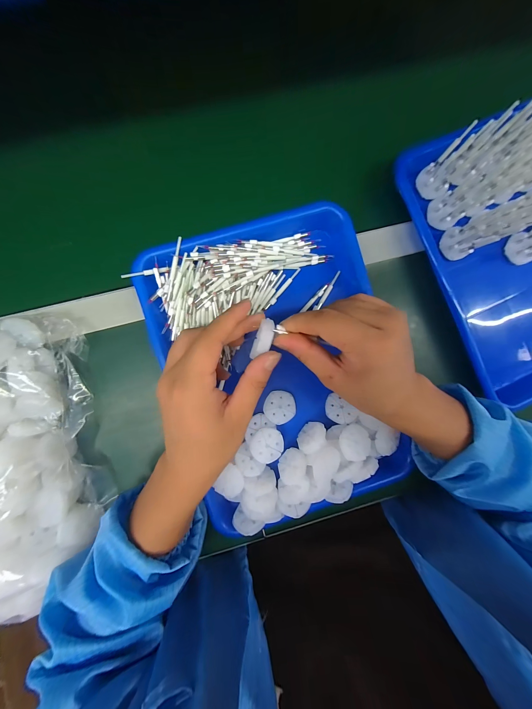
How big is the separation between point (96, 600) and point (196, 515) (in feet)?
0.307

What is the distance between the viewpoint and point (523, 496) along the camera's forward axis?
22.4 centimetres

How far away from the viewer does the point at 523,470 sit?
0.225 metres

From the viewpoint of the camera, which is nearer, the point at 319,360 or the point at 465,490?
the point at 319,360

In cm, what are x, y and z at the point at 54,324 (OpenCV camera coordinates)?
(-22.6, -3.2, 26.0)

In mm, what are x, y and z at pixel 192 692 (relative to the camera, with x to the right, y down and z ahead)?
(-54, 249, 179)

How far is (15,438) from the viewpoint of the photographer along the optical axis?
0.251 meters

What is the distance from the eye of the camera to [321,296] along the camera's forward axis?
292mm

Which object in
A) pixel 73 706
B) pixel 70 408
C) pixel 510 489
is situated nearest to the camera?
pixel 73 706

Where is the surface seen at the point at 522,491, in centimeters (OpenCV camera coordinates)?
(23.6, 12.6, 22.4)

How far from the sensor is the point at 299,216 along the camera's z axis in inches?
10.86

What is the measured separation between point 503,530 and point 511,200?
1.227 feet

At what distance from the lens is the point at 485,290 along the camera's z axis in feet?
1.050

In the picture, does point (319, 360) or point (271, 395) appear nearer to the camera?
point (319, 360)

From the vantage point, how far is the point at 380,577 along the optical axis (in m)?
0.261

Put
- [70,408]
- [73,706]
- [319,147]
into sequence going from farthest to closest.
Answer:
[319,147] > [70,408] > [73,706]

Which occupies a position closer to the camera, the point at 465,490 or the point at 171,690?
the point at 171,690

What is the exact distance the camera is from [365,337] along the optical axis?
0.170 metres

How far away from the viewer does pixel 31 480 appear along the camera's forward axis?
23.8 cm

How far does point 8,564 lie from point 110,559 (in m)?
0.132

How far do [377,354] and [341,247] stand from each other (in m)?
0.167

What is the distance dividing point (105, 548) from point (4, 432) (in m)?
0.162

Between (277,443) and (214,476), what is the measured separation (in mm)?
88
